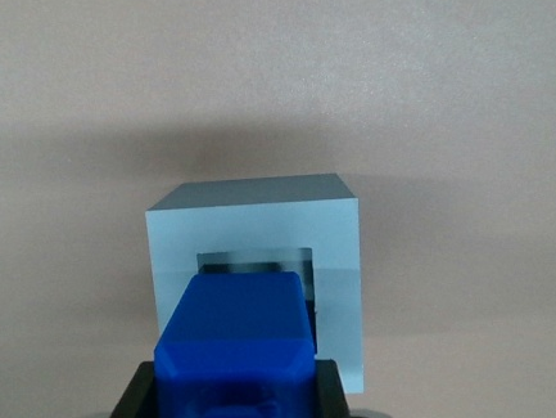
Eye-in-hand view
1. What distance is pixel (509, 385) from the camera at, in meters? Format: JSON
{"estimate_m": 0.310}
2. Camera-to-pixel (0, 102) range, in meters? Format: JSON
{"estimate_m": 0.276}
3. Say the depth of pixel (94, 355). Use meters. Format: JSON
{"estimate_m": 0.308}
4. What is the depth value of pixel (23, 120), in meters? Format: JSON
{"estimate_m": 0.278}
